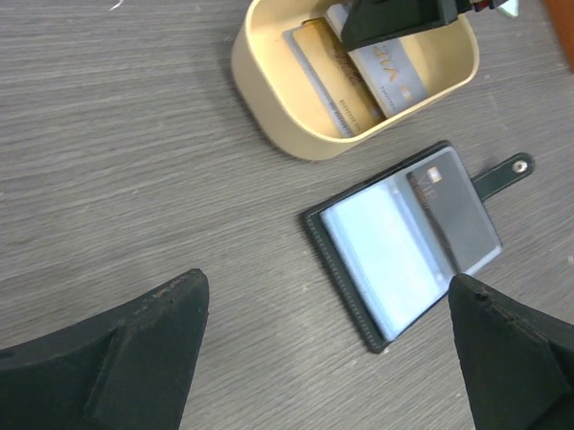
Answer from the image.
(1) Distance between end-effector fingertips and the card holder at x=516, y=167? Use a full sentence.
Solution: The straight-line distance between the gripper tips and the card holder at x=516, y=167 is 260 millimetres.
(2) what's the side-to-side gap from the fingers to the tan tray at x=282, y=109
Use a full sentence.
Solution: Laterally, the tan tray at x=282, y=109 lies away from the gripper tips by 26 millimetres to the left.
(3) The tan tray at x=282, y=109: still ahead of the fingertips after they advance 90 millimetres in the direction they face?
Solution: yes
